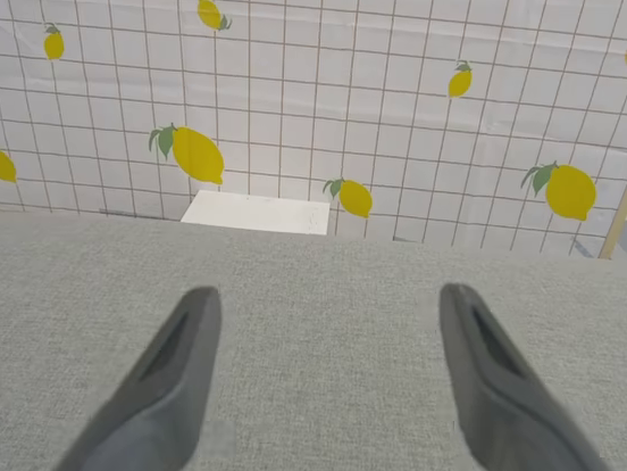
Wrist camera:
[request] How far does the camera sit from the lemon-print backdrop panel at (264, 46), in centimetres? A rough figure will do.
[reply] ~80 centimeters
[request] the depth at pixel (373, 376), in centimetres? A rough figure will do.
[reply] ~26 centimeters
[request] How far back from the lens is pixel (161, 361), in centimetres? A rough figure will do.
[reply] ~9 centimeters
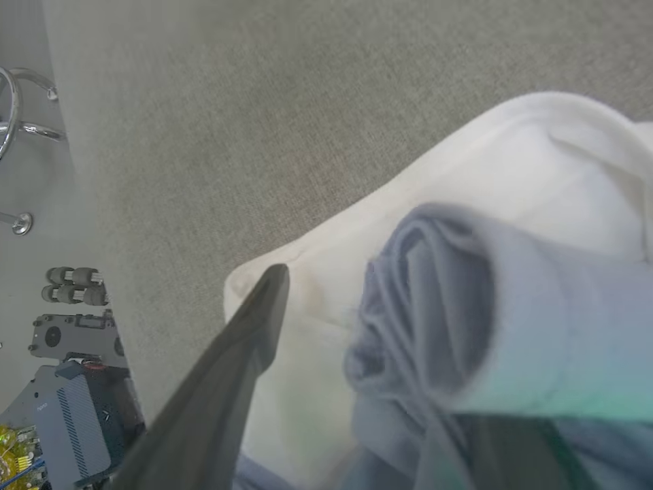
[request] How far does the camera sit from pixel (507, 93), in centimetres? A rough figure will do.
[reply] ~12 centimeters
[request] the depth at pixel (348, 73), in centimetres? A rough figure will do.
[reply] ~14 centimeters
[request] How far back from the lens is pixel (232, 55), in centimetres? A rough figure will do.
[reply] ~16 centimeters
